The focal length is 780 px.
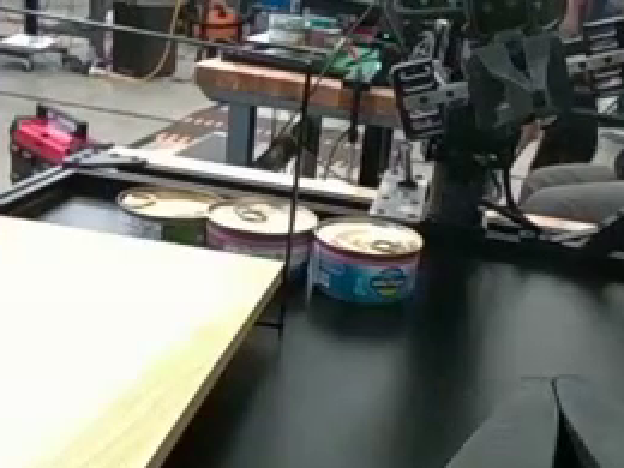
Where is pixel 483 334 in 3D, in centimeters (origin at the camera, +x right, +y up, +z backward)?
(12.6, -7.4, -55.9)

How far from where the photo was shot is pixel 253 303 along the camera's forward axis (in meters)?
0.48

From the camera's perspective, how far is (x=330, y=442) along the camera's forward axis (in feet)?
1.38

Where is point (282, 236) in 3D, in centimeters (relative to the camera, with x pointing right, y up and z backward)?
(-1.9, -0.2, -60.7)

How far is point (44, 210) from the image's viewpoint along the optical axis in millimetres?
734

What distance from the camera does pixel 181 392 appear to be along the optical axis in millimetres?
376

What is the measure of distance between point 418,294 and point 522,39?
21.3 centimetres

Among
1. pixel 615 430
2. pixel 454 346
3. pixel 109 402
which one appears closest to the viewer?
pixel 615 430

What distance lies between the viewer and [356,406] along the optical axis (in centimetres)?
45.6

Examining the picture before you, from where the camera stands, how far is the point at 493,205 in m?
0.76

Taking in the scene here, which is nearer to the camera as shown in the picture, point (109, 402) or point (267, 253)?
point (109, 402)

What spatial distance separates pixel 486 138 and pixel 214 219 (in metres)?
0.26

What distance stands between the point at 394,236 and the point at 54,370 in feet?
1.03

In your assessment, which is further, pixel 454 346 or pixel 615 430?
pixel 454 346

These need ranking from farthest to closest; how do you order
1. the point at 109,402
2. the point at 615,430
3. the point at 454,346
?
the point at 454,346, the point at 109,402, the point at 615,430

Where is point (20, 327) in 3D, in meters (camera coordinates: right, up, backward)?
(-0.141, -0.048, -0.427)

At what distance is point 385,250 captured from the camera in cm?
59.1

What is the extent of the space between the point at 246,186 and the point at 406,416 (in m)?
0.44

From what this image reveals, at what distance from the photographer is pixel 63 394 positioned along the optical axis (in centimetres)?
36.8

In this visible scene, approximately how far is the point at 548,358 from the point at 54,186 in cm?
47.4

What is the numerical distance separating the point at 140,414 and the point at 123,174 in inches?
19.24

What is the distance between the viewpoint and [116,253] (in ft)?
1.76
